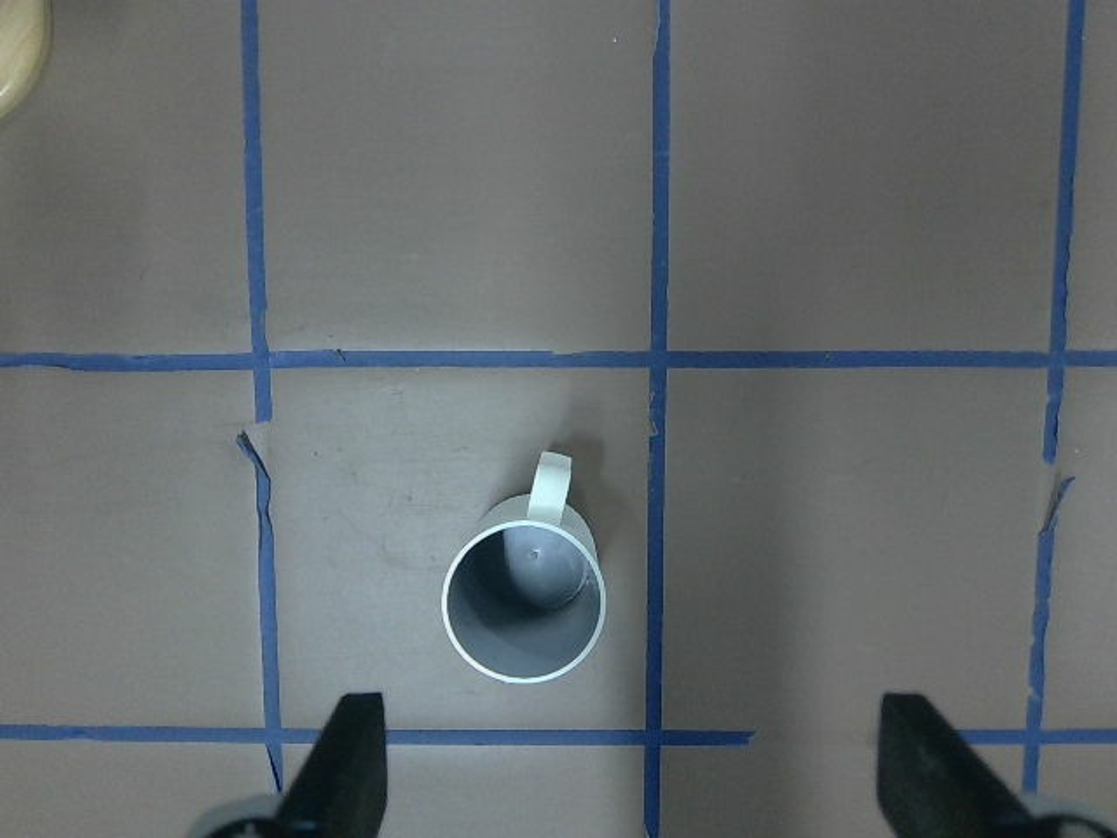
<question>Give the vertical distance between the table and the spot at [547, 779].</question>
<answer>about 0.0 centimeters</answer>
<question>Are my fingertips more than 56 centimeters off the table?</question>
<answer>no</answer>
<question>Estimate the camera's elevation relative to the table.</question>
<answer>about 49.3 centimeters</answer>
